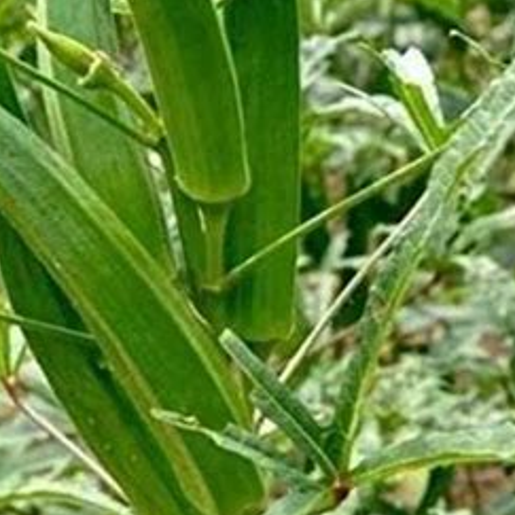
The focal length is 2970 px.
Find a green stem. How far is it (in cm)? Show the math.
Position in the image: (331, 212)
Endpoints: (225, 276), (439, 149)
Apparent size = sqrt((439 - 225)^2 + (276 - 149)^2) = 249 px
Real size ≈ 6.6 cm
Depth = focal length * real size / apparent size = 2970 * 6.6 / 249 = 78.7 cm
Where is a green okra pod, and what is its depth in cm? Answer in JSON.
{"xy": [98, 280], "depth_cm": 78.7}
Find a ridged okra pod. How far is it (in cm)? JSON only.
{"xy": [263, 117], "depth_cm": 81.8}
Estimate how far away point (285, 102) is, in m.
0.82
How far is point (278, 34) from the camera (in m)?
0.82
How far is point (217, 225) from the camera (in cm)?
80.1
